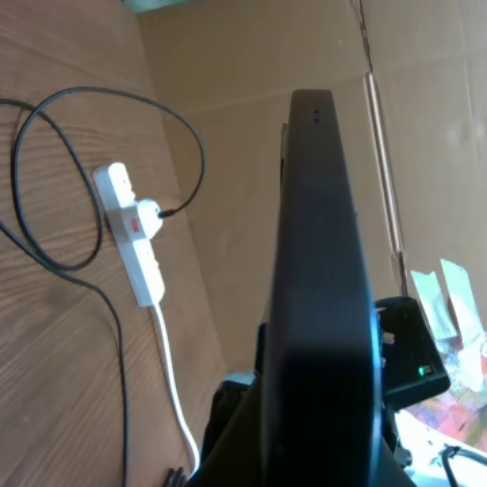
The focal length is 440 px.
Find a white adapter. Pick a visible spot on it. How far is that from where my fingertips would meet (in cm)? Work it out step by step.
Where the fingertips would meet: at (282, 399), depth ≈ 9.5 cm
White adapter: at (133, 215), depth ≈ 58.2 cm
Ahead = object depth - fingertip depth = 58.2 - 9.5 = 48.7 cm
Right of the fingertips ≈ -20.2 cm
Down from the fingertips ≈ -7.2 cm
Total distance = √(ahead² + right² + down²) = √(48.7² + (-20.2)² + (-7.2)²) = 53.2 cm
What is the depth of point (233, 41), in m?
0.892
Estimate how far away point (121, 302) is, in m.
0.583
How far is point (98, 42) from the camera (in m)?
0.679
